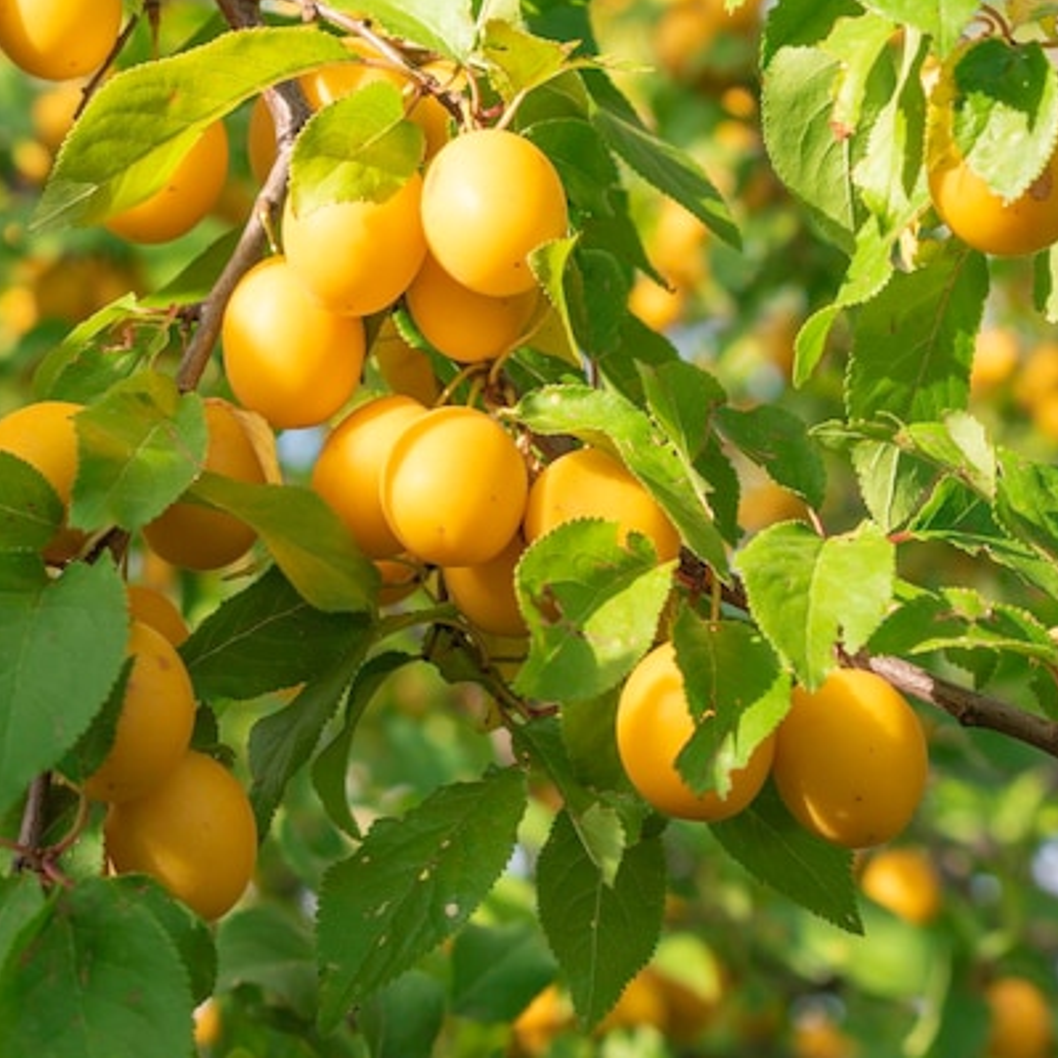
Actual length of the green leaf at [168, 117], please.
62 millimetres
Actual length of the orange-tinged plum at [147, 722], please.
28 millimetres
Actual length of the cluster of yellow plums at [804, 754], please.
56 millimetres
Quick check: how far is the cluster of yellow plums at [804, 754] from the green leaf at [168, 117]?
165 millimetres
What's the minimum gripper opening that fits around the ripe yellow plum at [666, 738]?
30 millimetres
